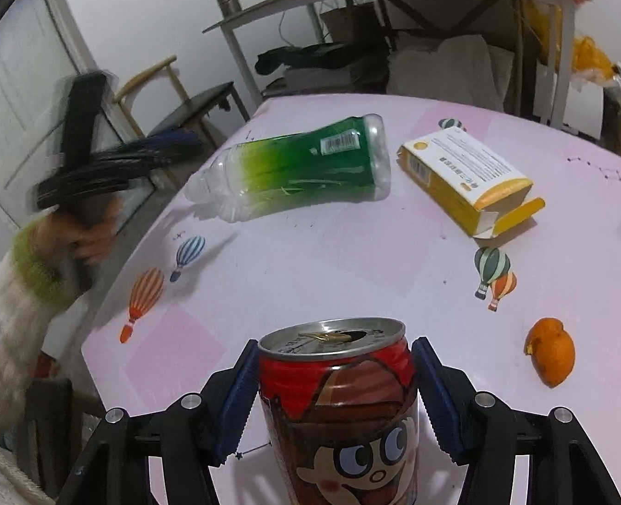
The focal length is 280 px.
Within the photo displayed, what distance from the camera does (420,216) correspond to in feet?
0.77

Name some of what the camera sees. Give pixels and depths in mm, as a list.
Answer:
- opened yellow box (471, 179): 201 mm
- pink tabletop (379, 258): 220 mm
- orange peel (552, 352): 115 mm
- red can (340, 429): 74 mm

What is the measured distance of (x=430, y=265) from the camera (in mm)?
201

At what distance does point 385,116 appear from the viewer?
0.36 metres

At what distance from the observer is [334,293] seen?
0.699 ft

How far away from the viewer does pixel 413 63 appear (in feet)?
2.87

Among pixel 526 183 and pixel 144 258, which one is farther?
pixel 144 258

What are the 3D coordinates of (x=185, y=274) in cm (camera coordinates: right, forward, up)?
(-13.5, 28.3, -2.2)

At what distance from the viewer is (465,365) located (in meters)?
0.15

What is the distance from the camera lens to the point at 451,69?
0.86 metres

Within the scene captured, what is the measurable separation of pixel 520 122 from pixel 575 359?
324mm

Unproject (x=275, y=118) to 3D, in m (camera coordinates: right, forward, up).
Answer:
(-0.069, 0.477, 0.245)

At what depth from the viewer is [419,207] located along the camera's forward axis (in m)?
0.24

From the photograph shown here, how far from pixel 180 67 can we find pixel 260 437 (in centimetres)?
168.5

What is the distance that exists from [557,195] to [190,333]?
0.37m

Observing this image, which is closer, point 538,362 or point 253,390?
point 253,390

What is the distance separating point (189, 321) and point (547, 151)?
1.409 ft

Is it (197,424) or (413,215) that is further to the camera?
(413,215)
